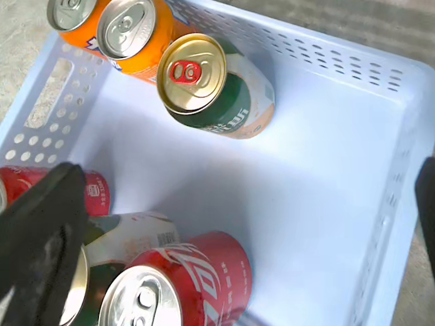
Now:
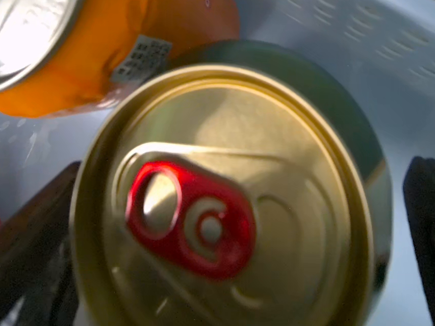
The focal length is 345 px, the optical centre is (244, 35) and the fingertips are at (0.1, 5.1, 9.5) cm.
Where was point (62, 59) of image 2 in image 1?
[147, 48]
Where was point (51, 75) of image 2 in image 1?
[144, 53]
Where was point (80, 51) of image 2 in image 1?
[153, 45]
